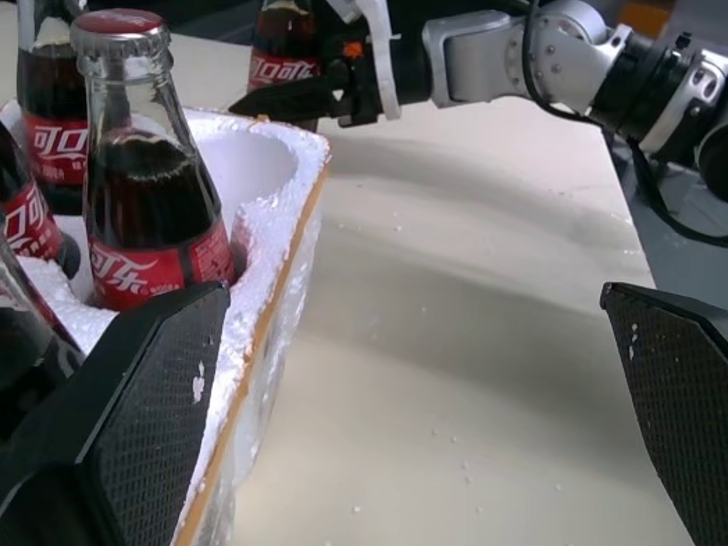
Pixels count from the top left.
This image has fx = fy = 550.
<question>Find which of pixel (63, 27) and pixel (139, 489) lies farther from the camera. Tell me briefly.</question>
<answer>Farther: pixel (63, 27)</answer>
<question>Find which of pixel (363, 404) and pixel (179, 500) lies farther from the camera. Tell me briefly.</question>
<answer>Farther: pixel (363, 404)</answer>
<question>Find which of pixel (116, 421) and pixel (256, 460) lies farther from the camera. Tell me briefly.</question>
<answer>Farther: pixel (256, 460)</answer>
<question>Give me the range from the camera to pixel (600, 97). Answer in centimeters. Tell me briefly.</question>
<answer>Roughly 33.4cm.</answer>
